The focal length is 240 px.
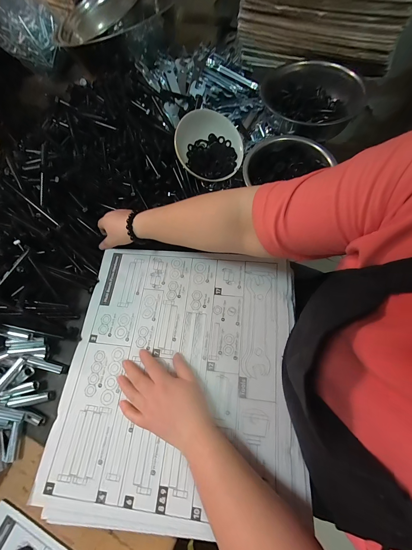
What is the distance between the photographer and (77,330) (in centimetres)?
44.1

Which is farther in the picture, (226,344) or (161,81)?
(161,81)

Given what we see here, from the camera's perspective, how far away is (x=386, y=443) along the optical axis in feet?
0.59

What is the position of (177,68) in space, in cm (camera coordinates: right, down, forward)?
(-7.0, -50.1, 58.9)

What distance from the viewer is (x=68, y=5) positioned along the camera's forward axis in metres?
0.72

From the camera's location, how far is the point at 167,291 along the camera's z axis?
42.0 cm

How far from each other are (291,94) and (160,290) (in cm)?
57.9

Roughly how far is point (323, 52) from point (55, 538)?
3.610ft

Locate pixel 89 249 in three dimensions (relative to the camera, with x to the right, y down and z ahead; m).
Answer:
(-0.219, -0.048, 0.457)

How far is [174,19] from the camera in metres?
0.64

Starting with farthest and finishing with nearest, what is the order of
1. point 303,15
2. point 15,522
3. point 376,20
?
point 303,15, point 376,20, point 15,522

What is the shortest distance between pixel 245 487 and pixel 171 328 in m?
0.22

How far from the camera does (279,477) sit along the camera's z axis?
1.020ft

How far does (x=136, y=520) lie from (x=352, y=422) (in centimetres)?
29.4

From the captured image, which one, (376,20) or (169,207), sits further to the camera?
(376,20)

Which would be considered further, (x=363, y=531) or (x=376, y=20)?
(x=376, y=20)

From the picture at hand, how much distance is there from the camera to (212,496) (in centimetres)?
26.2

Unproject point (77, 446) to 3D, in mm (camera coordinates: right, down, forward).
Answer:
(-180, 239, 339)

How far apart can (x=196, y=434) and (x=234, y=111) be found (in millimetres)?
710

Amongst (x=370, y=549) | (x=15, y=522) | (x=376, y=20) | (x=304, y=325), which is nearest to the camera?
(x=370, y=549)

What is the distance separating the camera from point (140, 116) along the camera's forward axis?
0.47 m

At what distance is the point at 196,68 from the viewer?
0.59 m

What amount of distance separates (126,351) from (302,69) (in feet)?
2.41
